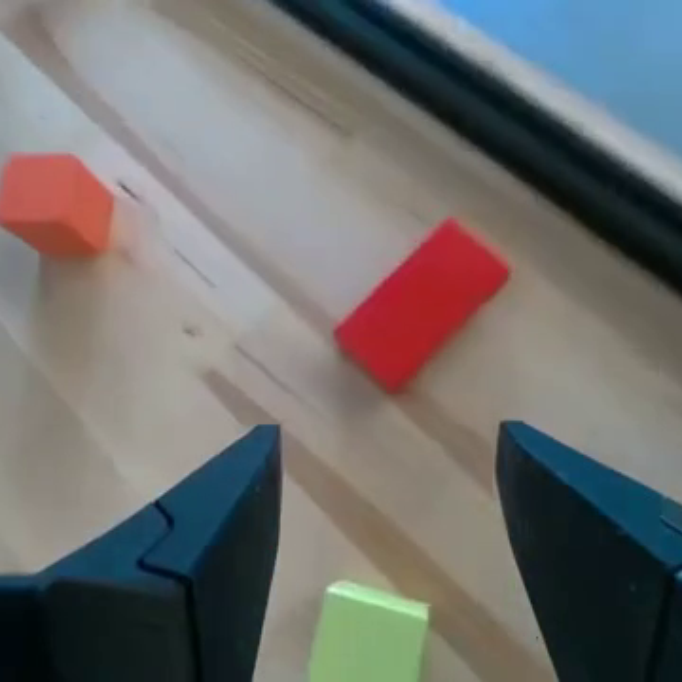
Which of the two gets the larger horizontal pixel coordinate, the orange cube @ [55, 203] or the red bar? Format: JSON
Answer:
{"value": "the red bar"}
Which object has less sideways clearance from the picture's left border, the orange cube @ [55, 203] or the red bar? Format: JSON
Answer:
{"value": "the orange cube"}
